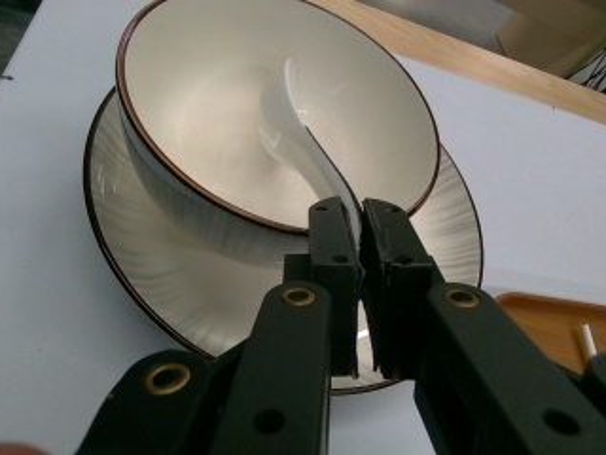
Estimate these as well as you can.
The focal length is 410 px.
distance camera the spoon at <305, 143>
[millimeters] 158 mm
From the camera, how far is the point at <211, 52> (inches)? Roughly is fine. 7 in
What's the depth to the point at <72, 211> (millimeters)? 171 mm
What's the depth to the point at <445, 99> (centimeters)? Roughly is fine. 32 cm
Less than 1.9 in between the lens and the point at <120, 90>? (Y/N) N
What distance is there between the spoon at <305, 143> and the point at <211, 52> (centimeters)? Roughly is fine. 6 cm
